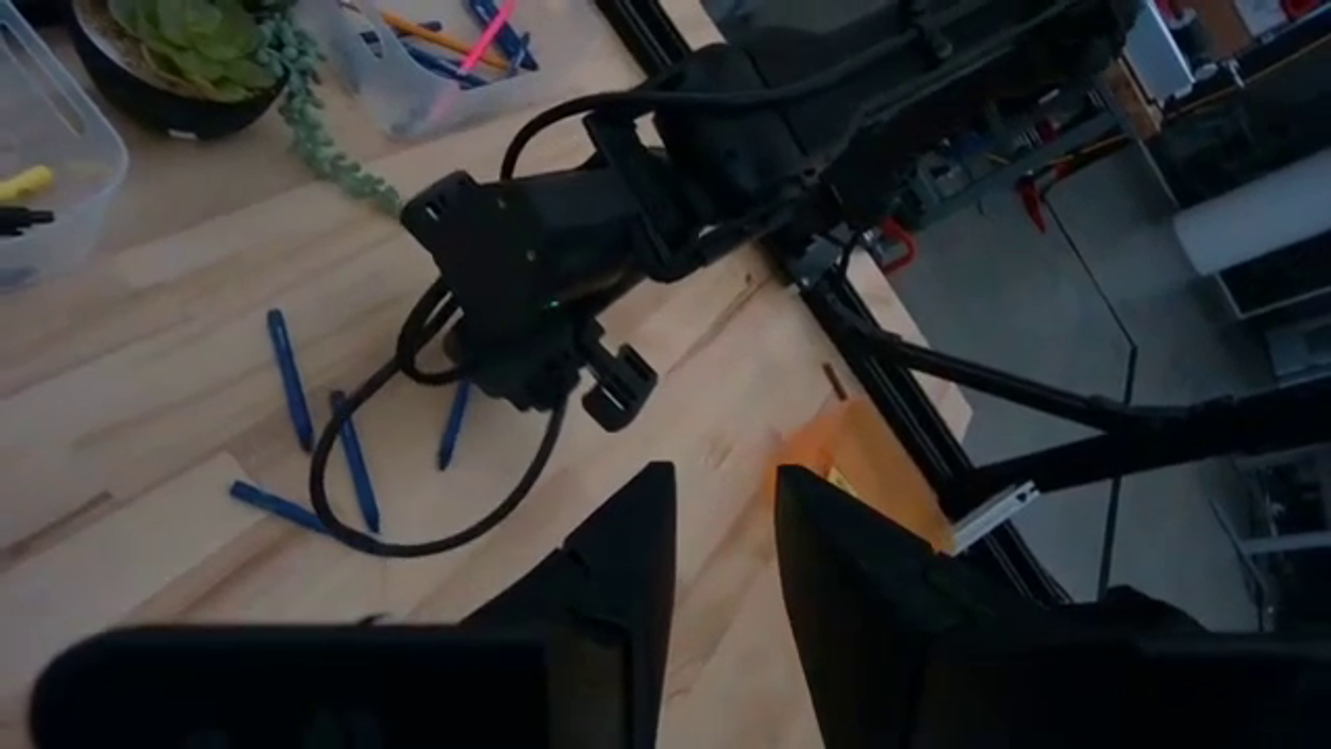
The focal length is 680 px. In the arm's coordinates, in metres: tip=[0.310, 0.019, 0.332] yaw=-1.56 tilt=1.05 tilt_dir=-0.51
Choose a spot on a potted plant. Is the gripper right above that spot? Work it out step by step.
Potted plant: at (173, 53)
Going straight down, the gripper lands at: (257, 669)
Gap right in the image ~ -0.130 m
Gap up in the image ~ 0.273 m
Image right, in the arm's axes = (cos(yaw), sin(yaw)) = (cos(-1.56), sin(-1.56)) = (0.011, -1.000)
Image up, in the arm's axes = (-sin(yaw), cos(yaw)) = (1.000, 0.011)
Move = gap right * image right + gap up * image up = -0.130 * (0.011, -1.000) + 0.273 * (1.000, 0.011) = (0.272, 0.133) m
New position = tip + move = (0.310, 0.019) + (0.272, 0.133) = (0.582, 0.152) m
Length of the move = sqrt(0.272**2 + 0.133**2) = 0.303 m
Lined up (within 0.02 m)? 0.303 >= 0.02, so no
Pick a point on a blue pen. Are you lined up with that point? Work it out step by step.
Blue pen: at (358, 469)
Going straight down, the gripper lands at: (257, 669)
Gap right in the image ~ 0.023 m
Gap up in the image ~ 0.112 m
Image right, in the arm's axes = (cos(yaw), sin(yaw)) = (cos(-1.56), sin(-1.56)) = (0.011, -1.000)
Image up, in the arm's axes = (-sin(yaw), cos(yaw)) = (1.000, 0.011)
Move = gap right * image right + gap up * image up = 0.023 * (0.011, -1.000) + 0.112 * (1.000, 0.011) = (0.112, -0.022) m
New position = tip + move = (0.310, 0.019) + (0.112, -0.022) = (0.422, -0.003) m
Length of the move = sqrt(0.112**2 + (-0.022)**2) = 0.114 m
Lined up (within 0.02 m)? 0.114 >= 0.02, so no
